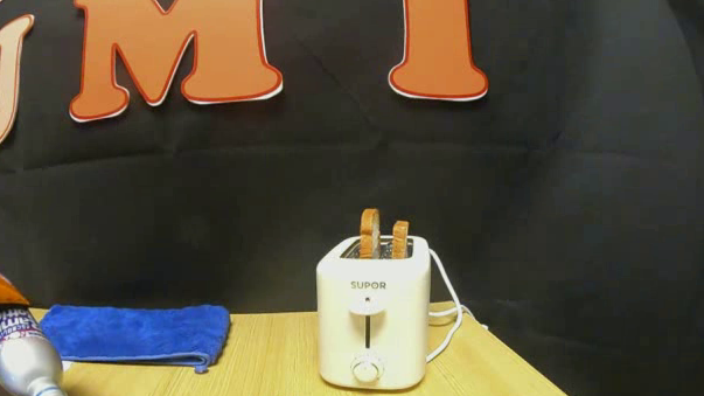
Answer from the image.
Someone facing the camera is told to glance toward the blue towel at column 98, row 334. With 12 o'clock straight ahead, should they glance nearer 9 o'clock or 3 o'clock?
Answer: 3 o'clock
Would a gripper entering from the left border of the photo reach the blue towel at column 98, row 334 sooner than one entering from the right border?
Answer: Yes
